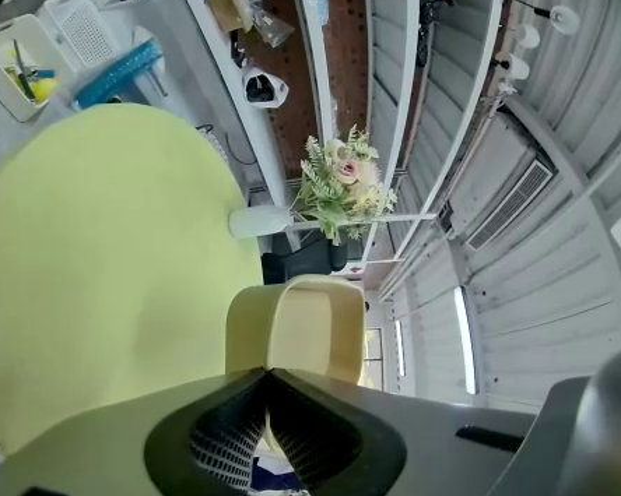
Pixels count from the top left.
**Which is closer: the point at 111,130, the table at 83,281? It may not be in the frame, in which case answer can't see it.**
The table at 83,281

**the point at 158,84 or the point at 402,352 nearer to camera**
The point at 158,84

